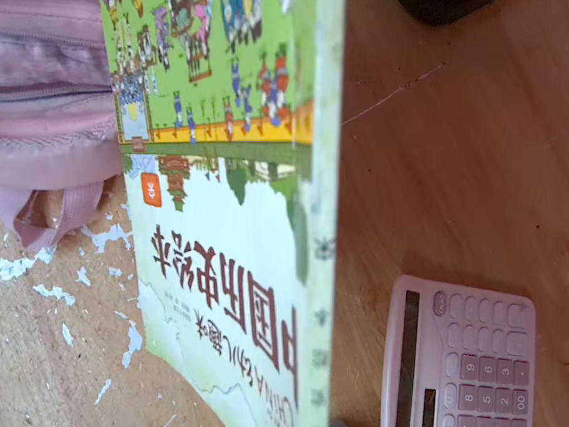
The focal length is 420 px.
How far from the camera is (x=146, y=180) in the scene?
19.1cm

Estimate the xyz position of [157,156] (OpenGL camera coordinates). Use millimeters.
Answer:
(-50, 21, -173)

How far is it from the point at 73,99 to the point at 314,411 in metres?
0.282

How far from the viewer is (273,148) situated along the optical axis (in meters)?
0.091

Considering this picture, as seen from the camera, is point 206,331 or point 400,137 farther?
point 400,137

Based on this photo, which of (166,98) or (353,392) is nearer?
(166,98)

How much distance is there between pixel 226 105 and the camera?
11.1 cm

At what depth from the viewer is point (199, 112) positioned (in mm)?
129

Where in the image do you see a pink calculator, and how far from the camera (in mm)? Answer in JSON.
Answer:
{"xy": [460, 369], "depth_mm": 319}

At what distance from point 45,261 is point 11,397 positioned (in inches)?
3.64

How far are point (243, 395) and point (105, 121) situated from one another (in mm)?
221

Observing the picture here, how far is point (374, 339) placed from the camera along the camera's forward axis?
339 millimetres

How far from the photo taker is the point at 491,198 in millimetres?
372

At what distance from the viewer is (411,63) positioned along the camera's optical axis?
0.388 m

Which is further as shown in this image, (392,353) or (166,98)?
(392,353)

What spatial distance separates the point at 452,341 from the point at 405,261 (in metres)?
0.071

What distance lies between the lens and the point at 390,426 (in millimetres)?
285

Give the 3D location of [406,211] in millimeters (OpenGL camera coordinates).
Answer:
(108, 1, -362)
